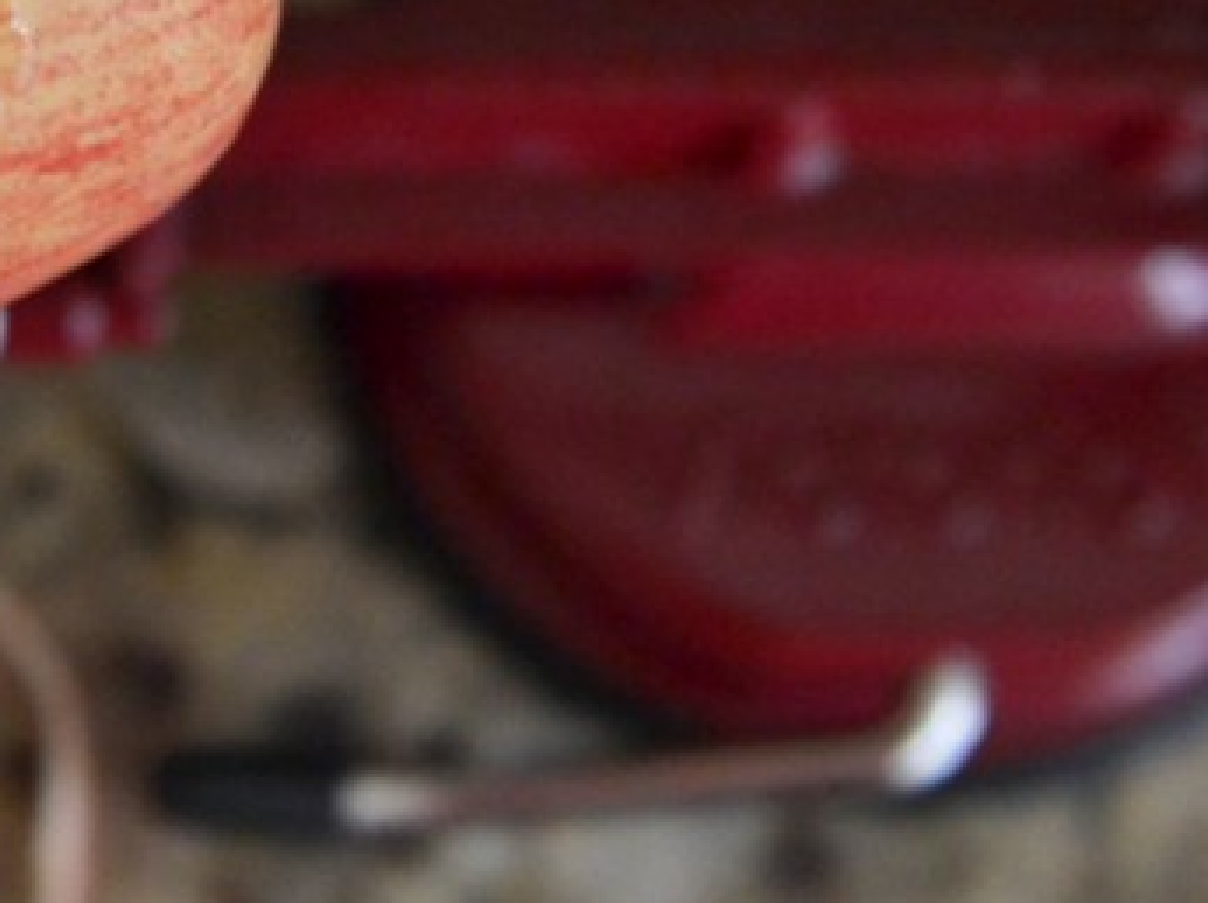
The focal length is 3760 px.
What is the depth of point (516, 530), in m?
0.296
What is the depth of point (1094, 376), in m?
0.296
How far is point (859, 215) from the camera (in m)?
0.283
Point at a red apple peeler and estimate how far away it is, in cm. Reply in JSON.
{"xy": [992, 120], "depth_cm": 27.8}
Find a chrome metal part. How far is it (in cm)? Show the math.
Location: (674, 775)
Opposite edges: (264, 824), (989, 729)
Apparent size = sqrt((989 - 264)^2 + (824 - 729)^2) = 731 px
True size: about 5.7 cm
Depth = focal length * true size / apparent size = 3760 * 5.7 / 731 = 29.3 cm
